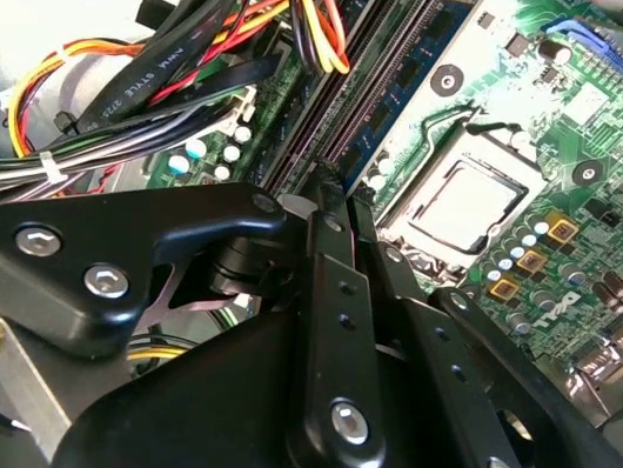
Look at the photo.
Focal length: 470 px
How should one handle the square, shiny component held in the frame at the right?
Hold it only by its edges and avoid touching its contacts.
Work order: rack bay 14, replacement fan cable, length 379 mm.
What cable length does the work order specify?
379 mm
the depth at point (433, 274) (m)? Digits only.
0.213
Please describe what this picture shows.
A black mechanical gripper is positioned over a green computer motherboard with a processor, memory slots and bundles of coloured cables.
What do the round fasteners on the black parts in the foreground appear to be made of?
Silver-coloured metal
